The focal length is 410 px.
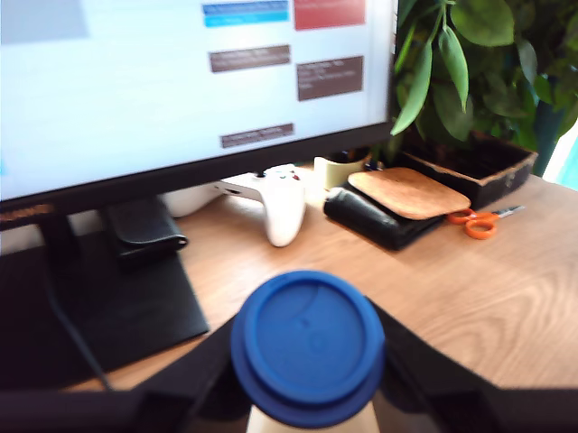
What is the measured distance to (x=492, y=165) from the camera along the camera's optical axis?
0.54 m

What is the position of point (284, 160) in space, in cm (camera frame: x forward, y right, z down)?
(30.8, -0.6, -4.2)

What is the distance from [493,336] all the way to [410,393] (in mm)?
266

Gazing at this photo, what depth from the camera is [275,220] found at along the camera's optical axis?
400mm

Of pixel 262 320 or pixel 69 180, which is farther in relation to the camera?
pixel 69 180

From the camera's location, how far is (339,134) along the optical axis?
1.059 feet

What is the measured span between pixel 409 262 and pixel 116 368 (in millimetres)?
261

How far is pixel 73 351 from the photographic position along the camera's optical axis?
11.60 inches

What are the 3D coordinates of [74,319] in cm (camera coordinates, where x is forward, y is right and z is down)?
(32.0, -16.9, 8.2)

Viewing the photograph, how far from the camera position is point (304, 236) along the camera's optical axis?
427 millimetres

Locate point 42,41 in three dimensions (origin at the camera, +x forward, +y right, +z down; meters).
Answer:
(0.212, -0.129, -0.090)

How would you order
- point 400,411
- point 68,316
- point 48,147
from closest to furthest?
point 400,411
point 48,147
point 68,316

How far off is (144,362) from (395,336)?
0.24 metres

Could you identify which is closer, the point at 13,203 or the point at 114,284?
the point at 13,203

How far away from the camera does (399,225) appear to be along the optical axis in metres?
0.40

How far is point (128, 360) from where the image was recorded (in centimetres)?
28.9

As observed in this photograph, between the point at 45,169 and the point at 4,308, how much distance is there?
6.50 inches

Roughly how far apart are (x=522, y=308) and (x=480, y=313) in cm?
3.7

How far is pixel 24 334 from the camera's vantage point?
0.31 meters

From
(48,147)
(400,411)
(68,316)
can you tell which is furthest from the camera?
(68,316)

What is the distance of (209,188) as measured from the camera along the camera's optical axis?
47.2cm

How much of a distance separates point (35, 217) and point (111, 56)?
10.6 centimetres

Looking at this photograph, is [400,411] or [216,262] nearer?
[400,411]
